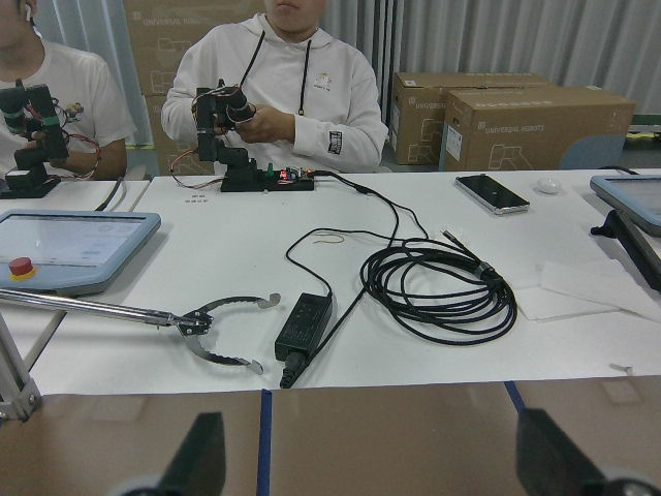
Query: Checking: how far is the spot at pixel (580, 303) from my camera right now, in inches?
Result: Roughly 27.5 inches from the viewpoint.
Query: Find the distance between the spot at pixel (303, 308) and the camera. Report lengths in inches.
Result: 25.4 inches, roughly.
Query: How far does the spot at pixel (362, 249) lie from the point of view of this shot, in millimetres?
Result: Its depth is about 823 millimetres.
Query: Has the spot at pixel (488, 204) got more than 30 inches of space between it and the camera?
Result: yes
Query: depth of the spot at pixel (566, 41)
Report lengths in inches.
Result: Its depth is about 122.6 inches.
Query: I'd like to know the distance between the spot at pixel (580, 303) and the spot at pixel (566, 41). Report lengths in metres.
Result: approx 3.032 metres
